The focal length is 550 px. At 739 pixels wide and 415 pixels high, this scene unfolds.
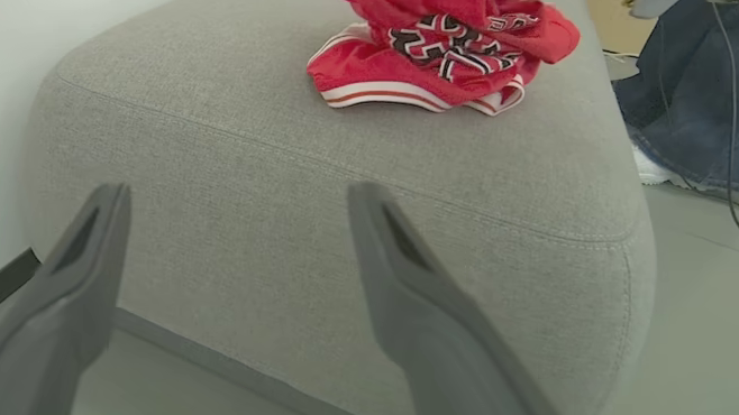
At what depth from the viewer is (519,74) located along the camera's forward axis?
0.455m

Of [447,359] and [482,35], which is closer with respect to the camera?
[447,359]

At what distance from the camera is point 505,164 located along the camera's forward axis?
0.424 m

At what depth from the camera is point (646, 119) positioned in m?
1.228

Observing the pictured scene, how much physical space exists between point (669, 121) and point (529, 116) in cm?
73.8

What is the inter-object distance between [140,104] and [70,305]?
39.8 cm

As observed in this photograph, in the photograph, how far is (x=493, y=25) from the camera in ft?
1.348

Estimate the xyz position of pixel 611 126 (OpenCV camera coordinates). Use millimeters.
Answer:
(209, -74, 527)

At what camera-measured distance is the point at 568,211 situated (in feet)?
1.359

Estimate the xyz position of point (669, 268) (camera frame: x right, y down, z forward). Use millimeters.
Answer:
(451, 87, 966)

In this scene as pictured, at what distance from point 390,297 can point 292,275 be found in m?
0.357

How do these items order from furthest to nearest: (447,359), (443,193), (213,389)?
(213,389) → (443,193) → (447,359)

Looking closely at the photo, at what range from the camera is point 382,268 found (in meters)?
0.089

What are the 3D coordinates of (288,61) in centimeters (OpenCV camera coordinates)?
(-7.0, -12.9, 47.3)

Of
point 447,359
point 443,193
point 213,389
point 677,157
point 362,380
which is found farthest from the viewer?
point 677,157

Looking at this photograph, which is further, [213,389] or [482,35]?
[213,389]

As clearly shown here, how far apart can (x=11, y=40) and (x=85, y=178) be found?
189mm

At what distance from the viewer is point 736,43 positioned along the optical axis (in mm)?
975

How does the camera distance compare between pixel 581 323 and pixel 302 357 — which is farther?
pixel 302 357

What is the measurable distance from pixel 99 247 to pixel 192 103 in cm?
37.2

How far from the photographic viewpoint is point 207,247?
44.5 centimetres

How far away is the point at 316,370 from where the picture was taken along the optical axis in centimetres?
48.4

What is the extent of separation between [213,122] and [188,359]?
0.313 m
